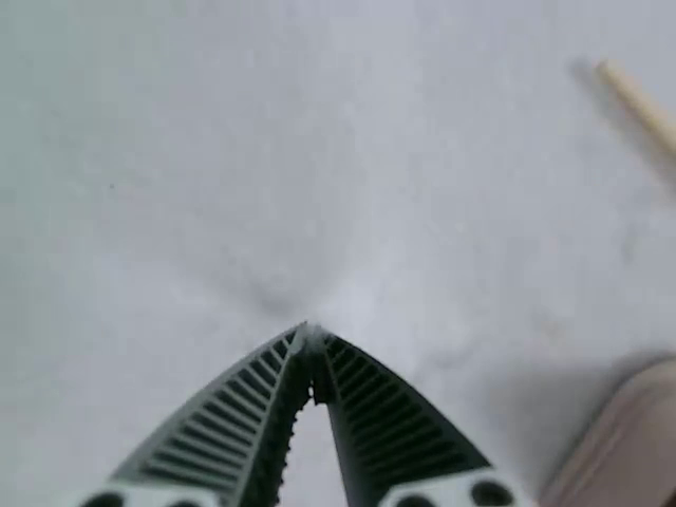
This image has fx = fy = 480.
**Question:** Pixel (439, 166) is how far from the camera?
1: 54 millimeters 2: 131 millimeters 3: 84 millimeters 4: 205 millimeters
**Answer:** 2

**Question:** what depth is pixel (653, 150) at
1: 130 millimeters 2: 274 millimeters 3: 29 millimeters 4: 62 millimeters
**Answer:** 1

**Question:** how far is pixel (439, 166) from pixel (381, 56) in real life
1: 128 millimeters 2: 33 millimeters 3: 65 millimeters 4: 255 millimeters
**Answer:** 2

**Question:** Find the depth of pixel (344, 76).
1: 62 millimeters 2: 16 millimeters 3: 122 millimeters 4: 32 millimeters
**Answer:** 3

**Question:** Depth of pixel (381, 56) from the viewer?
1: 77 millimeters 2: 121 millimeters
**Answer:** 2

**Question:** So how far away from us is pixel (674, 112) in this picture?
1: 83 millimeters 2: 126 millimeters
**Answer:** 2

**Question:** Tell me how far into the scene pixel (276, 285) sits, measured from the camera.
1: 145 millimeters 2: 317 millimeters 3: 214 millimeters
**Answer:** 1

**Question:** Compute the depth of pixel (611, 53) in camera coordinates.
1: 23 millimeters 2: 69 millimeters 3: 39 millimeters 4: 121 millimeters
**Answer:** 4

